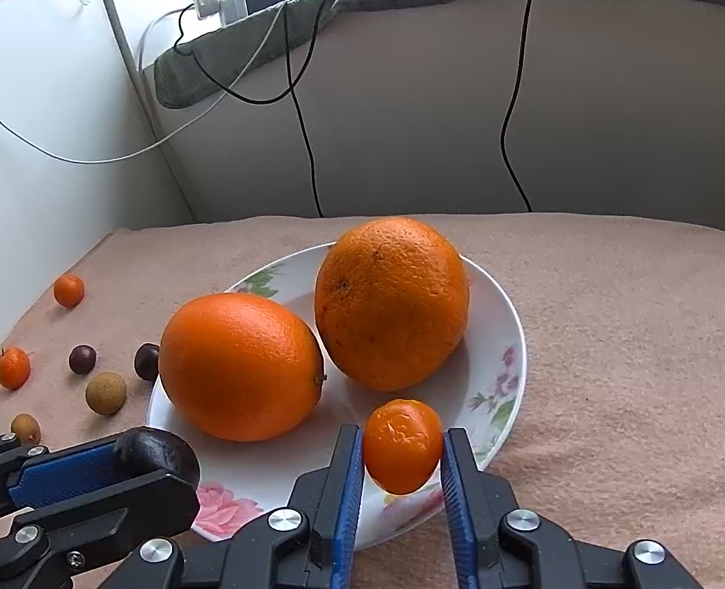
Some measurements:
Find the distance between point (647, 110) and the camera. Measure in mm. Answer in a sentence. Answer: Point (647, 110) has a depth from the camera of 298 millimeters.
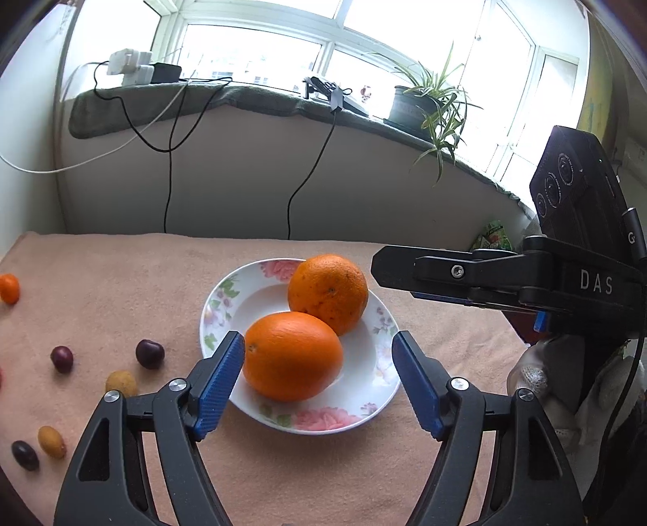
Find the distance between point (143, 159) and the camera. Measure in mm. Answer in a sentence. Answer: Point (143, 159) has a depth from the camera of 307 millimeters.
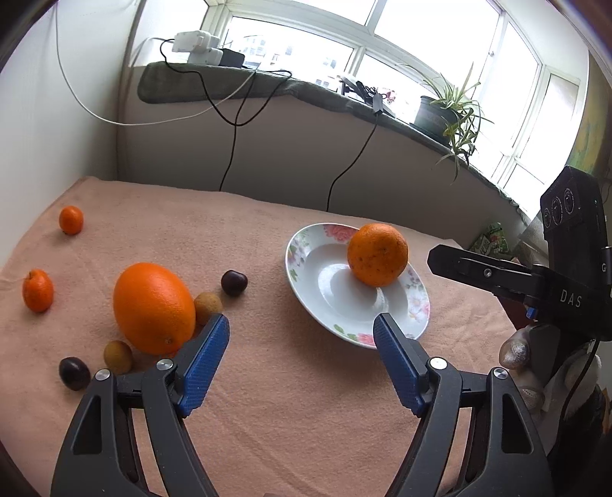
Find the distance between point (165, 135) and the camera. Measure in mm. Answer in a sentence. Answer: Point (165, 135) has a depth from the camera of 366 millimeters.
